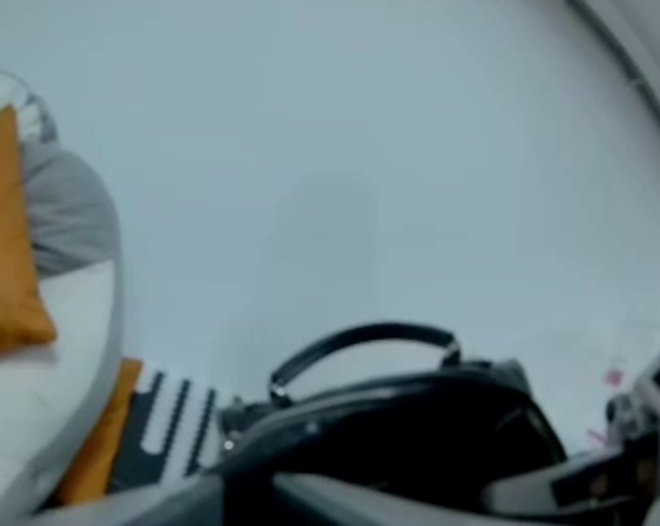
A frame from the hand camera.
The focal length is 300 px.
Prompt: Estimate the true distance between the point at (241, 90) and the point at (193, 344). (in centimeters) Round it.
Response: Around 60 centimeters.

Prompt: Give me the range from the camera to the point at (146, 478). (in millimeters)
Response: Around 461 millimeters.

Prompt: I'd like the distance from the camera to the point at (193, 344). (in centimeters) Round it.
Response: Around 62 centimeters.

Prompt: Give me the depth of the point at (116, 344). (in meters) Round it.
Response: Around 0.33 meters.

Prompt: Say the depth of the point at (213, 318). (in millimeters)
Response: Around 634 millimeters.

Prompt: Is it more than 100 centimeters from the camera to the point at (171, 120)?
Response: No.

